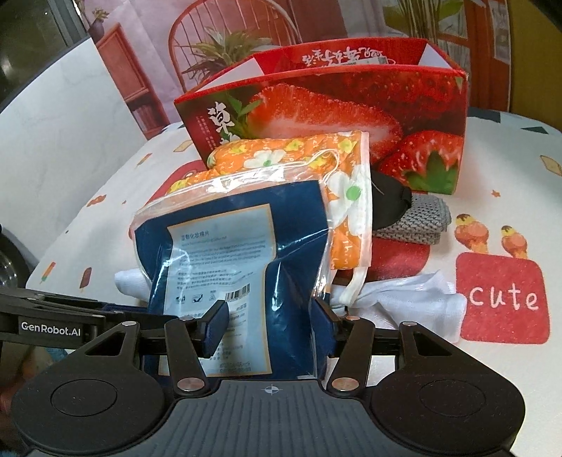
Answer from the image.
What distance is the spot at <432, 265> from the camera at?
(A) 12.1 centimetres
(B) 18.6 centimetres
(B)
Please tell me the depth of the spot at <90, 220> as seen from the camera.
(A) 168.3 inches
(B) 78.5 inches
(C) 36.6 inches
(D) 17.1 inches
(D)
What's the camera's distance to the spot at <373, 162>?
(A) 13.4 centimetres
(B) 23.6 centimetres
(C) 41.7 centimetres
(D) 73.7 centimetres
(B)
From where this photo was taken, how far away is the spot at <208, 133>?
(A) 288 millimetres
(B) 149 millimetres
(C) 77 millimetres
(A)
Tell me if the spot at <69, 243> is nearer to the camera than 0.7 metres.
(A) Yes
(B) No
(A)
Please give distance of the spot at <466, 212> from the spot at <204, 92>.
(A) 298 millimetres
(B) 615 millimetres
(A)
